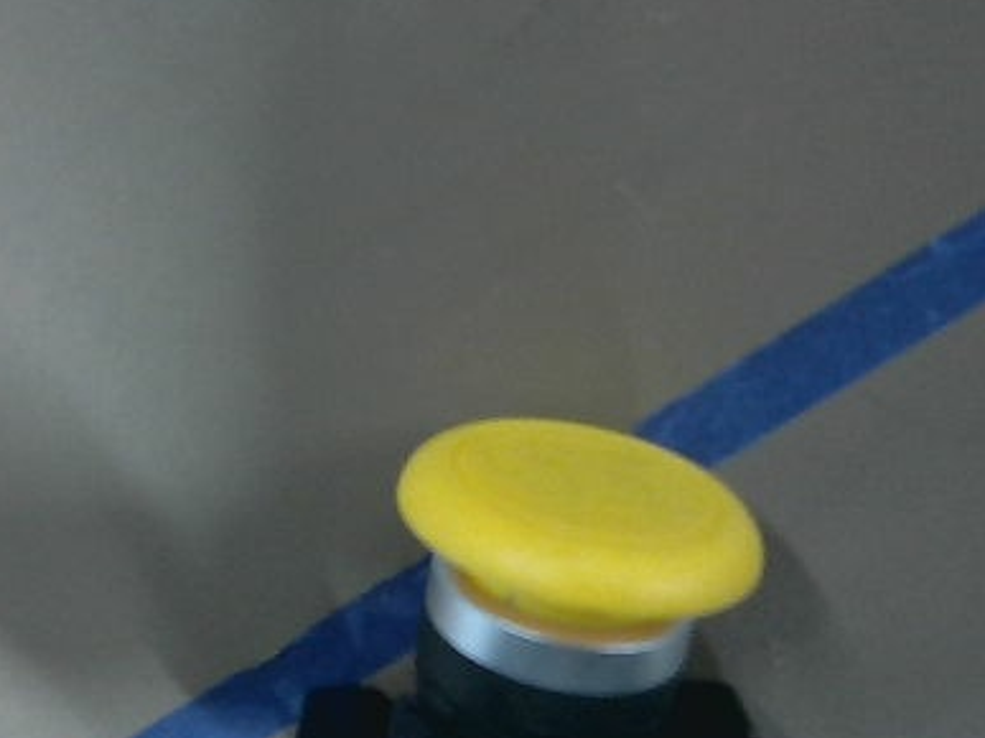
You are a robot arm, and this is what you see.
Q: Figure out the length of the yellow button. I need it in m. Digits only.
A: 0.041
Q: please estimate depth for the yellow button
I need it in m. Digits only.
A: 0.124
